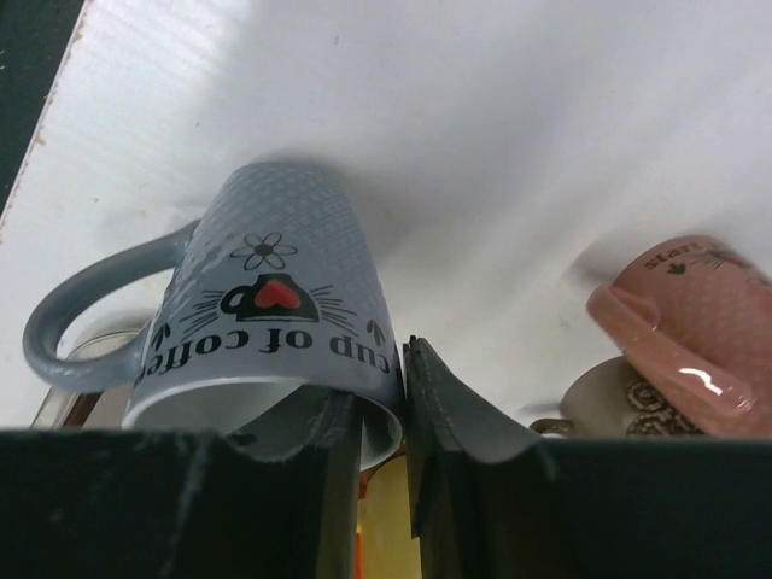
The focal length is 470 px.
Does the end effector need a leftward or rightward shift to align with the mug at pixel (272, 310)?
left
